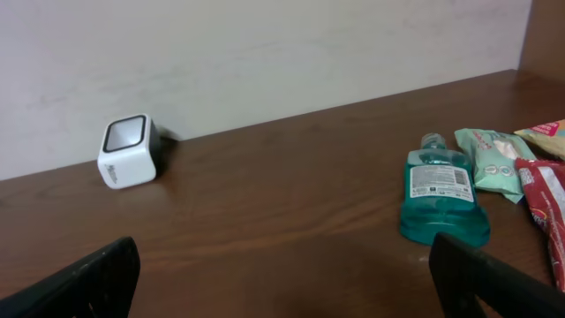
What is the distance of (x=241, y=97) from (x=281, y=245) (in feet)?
1.164

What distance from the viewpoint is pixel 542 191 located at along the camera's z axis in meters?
0.272

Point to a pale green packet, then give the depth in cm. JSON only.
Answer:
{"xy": [490, 159], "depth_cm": 33.2}

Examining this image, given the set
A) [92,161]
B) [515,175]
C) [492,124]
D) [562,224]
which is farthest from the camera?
[92,161]

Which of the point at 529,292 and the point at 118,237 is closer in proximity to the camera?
the point at 529,292

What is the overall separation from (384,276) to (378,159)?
197 mm

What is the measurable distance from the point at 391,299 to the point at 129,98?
56.7cm

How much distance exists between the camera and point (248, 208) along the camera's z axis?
38.7 cm

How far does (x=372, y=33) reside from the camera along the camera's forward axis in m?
0.546

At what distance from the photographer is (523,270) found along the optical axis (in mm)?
240

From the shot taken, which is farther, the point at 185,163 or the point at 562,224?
the point at 185,163

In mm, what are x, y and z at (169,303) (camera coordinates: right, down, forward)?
(-111, 146, 286)

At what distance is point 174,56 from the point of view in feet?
1.762

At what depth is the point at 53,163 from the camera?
0.628 m

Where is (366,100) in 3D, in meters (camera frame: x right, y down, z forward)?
(0.186, -0.123, 0.613)

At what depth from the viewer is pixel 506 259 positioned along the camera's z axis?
252mm

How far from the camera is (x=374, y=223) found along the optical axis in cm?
31.9

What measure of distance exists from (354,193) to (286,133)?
0.735ft

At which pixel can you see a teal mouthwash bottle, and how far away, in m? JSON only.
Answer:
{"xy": [445, 196], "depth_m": 0.288}
